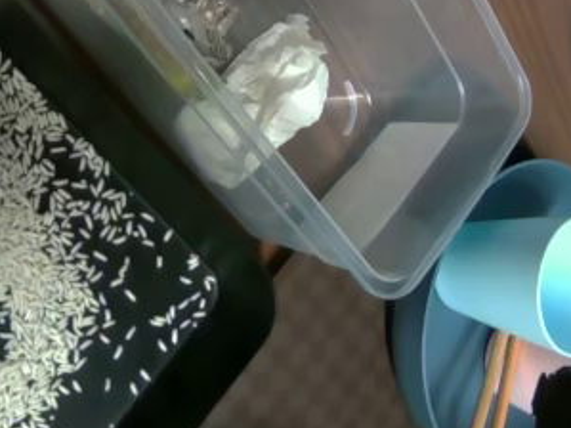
Tell me how far into the scene the point at x=92, y=21 sits, measured from the camera. Use centimetres. No need to be exact. Say it as you would aloud. twenty-five centimetres
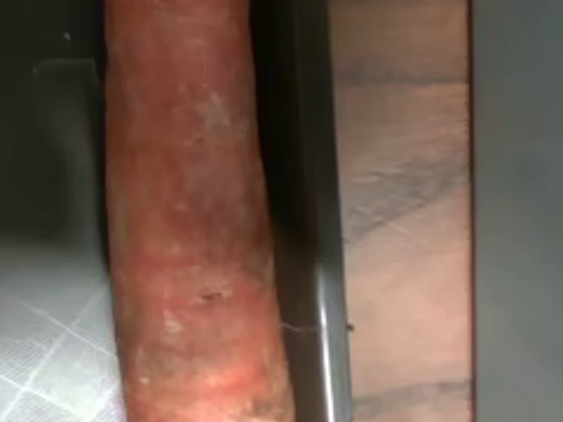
Tell me how far into the scene the point at x=235, y=184 sits, measured from the camera. Use centimetres. No need to be exact. Say it as you would aloud. ten centimetres
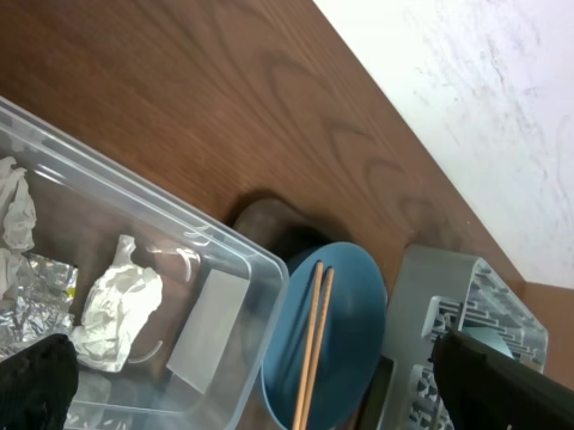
Tell me how far into the scene the point at x=120, y=241 sits, measured from the camera. Use centimetres. No need to be exact. Say it as you would aloud. twenty-eight centimetres
